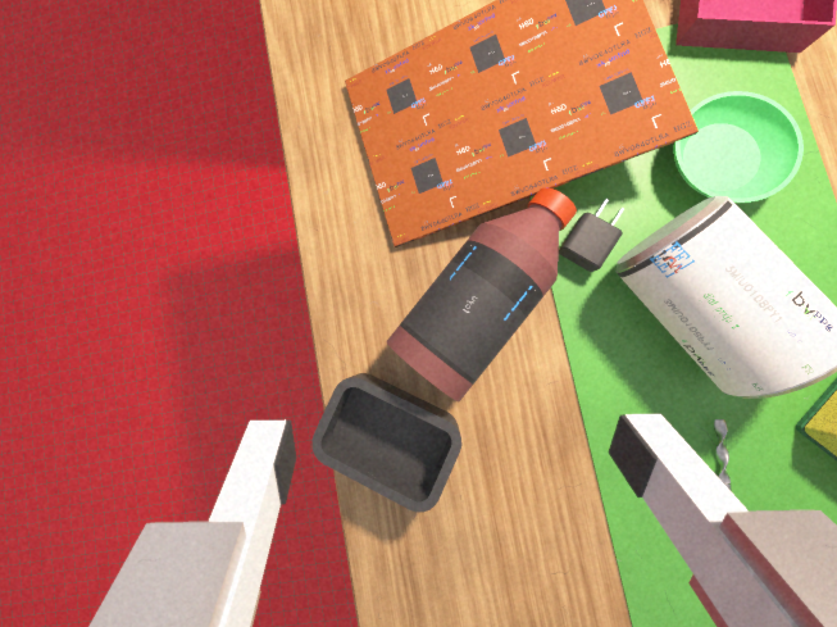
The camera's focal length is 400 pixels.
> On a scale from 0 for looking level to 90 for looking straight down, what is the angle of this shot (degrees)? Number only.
85
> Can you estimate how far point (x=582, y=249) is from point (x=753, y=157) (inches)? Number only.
6
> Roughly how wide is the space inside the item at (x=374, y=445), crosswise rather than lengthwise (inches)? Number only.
2
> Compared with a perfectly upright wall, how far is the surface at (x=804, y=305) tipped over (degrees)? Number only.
77
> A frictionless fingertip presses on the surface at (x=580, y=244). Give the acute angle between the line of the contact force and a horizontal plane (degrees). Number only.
89
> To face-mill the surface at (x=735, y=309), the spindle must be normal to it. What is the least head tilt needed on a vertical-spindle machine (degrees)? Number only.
30
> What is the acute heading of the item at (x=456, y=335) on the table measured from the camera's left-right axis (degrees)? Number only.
51
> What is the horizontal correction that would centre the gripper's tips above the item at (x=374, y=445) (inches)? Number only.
2
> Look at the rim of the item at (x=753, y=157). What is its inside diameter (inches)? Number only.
3
